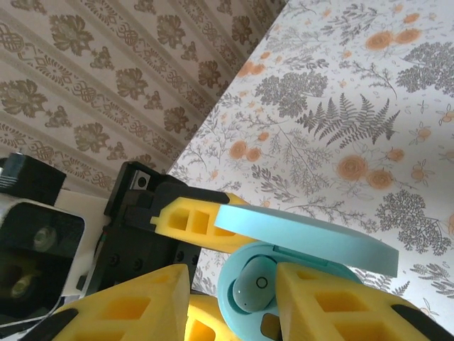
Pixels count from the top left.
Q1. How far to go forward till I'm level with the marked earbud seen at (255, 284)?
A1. About 0.3 in along the axis.

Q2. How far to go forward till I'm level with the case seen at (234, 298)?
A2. About 0.3 in along the axis.

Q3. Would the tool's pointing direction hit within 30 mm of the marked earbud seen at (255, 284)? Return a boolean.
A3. True

